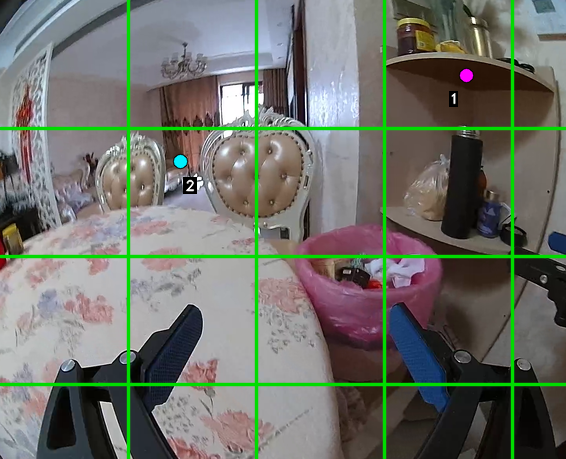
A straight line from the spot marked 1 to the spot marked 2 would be 576.8 cm long.
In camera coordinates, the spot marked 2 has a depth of 519.4 cm.
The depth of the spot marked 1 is 32.7 cm.
